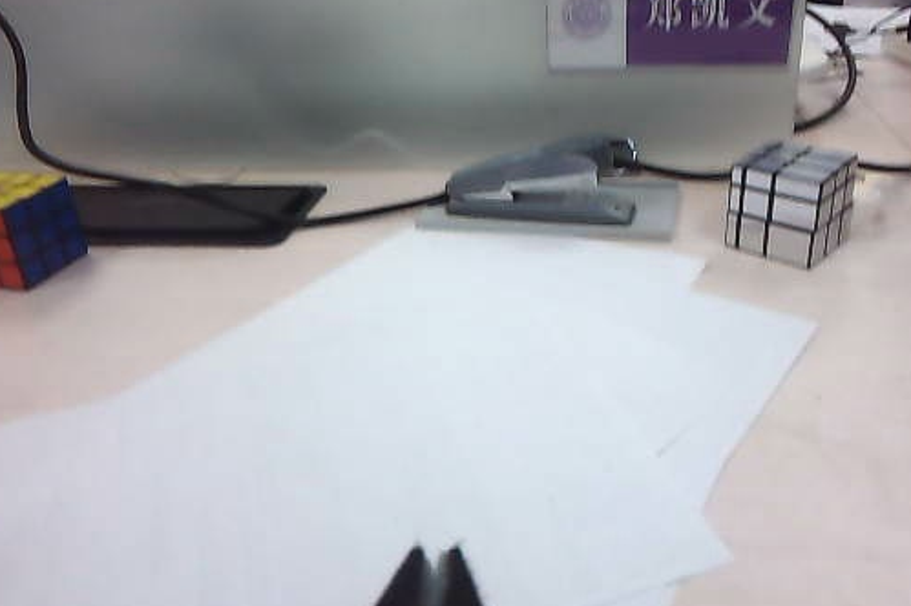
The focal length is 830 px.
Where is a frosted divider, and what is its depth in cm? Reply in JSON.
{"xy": [282, 55], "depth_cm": 67.4}
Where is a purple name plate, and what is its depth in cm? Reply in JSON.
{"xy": [676, 10], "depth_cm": 60.5}
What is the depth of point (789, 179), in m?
0.490
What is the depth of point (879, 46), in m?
0.980
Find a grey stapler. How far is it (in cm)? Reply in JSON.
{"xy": [546, 185], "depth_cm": 57.3}
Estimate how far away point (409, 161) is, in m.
0.697
